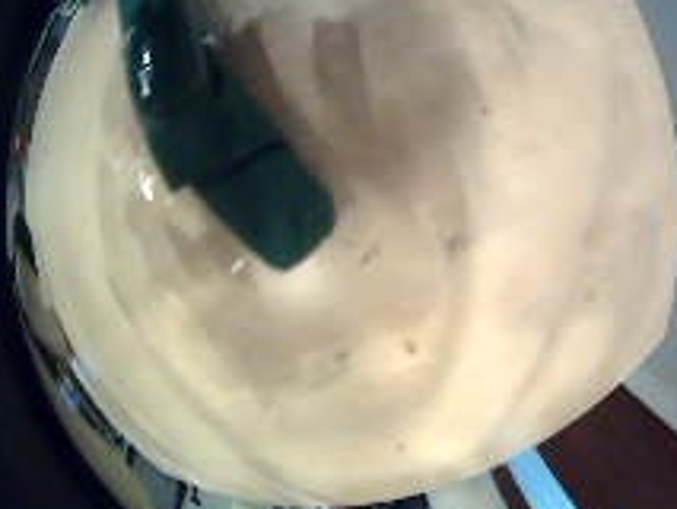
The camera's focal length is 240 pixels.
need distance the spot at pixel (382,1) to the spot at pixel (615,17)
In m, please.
The Euclidean distance from the spot at pixel (382,1) to the spot at pixel (615,17) measures 0.149 m.

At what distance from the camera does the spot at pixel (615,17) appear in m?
The spot at pixel (615,17) sits 0.024 m from the camera.

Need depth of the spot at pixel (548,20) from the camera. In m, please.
The scene depth at the spot at pixel (548,20) is 0.045 m.

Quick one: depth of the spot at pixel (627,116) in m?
The distance between the lens and the spot at pixel (627,116) is 0.049 m.

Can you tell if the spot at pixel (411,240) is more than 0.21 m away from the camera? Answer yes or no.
No.

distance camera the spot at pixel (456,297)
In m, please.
In camera coordinates, the spot at pixel (456,297) has a depth of 0.107 m.

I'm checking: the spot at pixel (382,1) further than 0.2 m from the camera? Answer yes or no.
No.

